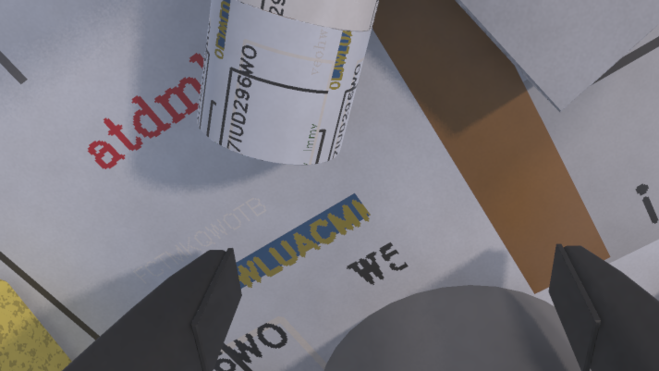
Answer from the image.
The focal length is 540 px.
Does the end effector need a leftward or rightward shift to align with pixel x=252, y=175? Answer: left
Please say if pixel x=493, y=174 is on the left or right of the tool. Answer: right
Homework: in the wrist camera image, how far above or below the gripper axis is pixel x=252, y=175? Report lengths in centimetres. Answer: up: 2.2 cm
